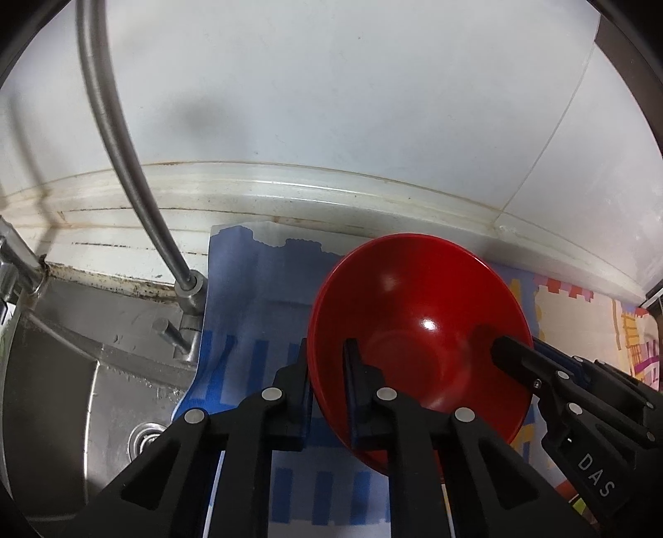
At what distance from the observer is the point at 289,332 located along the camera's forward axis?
155 mm

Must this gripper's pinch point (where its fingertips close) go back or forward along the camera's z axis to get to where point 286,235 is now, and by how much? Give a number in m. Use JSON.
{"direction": "forward", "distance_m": 0.048}

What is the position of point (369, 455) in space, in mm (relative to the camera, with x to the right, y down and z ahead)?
(14, 58, 68)

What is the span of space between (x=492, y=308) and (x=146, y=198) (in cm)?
17.0

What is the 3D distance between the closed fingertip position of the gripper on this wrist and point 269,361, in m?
0.04

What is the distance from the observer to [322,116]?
12.6 cm

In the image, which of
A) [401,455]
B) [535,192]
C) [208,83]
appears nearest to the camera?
[401,455]

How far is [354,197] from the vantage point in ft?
0.56

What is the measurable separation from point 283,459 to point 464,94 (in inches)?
9.13

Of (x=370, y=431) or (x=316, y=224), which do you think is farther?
(x=316, y=224)

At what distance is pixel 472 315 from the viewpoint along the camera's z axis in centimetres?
13.1

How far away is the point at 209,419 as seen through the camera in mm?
64

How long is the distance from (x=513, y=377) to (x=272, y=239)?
0.565ft

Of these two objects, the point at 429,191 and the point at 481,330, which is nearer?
the point at 481,330

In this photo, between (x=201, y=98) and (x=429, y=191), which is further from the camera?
(x=429, y=191)

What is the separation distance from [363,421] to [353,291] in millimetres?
72

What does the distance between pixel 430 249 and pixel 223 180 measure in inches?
5.72

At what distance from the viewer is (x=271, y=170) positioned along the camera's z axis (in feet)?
0.52

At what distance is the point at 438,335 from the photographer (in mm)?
142

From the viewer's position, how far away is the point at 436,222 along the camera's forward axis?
17.5 centimetres

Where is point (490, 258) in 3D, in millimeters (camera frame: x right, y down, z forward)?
(148, -21, 198)

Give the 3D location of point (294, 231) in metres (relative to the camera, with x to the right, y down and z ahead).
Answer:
(-0.024, -0.036, 0.180)

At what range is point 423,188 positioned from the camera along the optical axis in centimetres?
16.6

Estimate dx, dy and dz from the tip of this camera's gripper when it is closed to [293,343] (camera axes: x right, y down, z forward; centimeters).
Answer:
(-2.1, 0.4, 2.2)

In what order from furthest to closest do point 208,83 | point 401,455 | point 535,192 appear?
point 535,192, point 208,83, point 401,455

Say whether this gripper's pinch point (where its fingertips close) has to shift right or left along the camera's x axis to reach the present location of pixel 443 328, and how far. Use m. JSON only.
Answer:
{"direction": "right", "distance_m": 0.070}

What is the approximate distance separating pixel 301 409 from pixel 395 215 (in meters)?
0.14
